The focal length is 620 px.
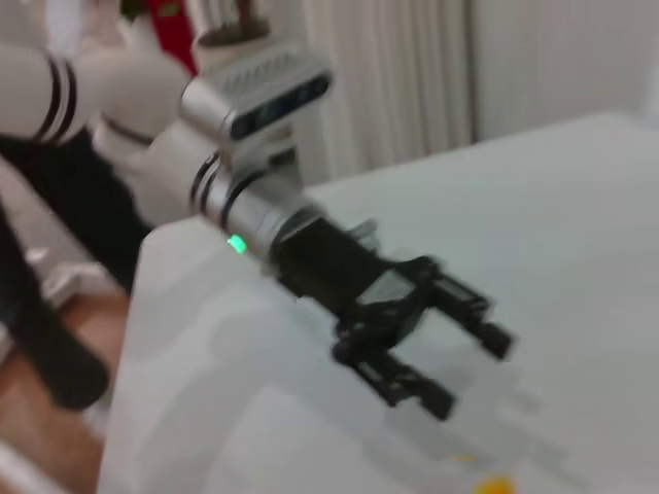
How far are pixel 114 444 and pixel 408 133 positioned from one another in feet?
4.372

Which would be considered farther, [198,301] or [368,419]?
[198,301]

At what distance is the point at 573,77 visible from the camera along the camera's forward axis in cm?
99.9

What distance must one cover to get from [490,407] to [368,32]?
4.126ft

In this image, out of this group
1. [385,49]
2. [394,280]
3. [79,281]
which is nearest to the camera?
[394,280]

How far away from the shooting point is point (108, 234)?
4.491ft

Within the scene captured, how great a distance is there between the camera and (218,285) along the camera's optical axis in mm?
665

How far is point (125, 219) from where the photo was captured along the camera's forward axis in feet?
4.533

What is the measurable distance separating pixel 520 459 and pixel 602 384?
92 millimetres

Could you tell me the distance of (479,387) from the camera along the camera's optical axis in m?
0.484

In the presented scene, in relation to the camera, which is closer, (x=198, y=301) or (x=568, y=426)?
(x=568, y=426)

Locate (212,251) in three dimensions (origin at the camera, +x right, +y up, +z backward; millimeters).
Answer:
(-144, -4, -726)

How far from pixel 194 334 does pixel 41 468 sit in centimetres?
122.9

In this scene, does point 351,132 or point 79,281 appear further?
point 79,281

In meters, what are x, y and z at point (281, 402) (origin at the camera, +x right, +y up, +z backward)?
(-0.044, -0.126, -0.509)

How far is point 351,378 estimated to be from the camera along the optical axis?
1.697ft

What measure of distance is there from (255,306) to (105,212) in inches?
33.19

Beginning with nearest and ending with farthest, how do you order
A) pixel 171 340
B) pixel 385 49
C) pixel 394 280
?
pixel 394 280 < pixel 171 340 < pixel 385 49

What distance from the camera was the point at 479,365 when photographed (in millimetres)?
502

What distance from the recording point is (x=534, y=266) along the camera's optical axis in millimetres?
590

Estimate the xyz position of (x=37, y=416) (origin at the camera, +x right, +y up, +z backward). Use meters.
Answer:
(-0.822, -0.464, -1.734)

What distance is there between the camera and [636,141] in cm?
74.2

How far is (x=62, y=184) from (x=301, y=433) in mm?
993
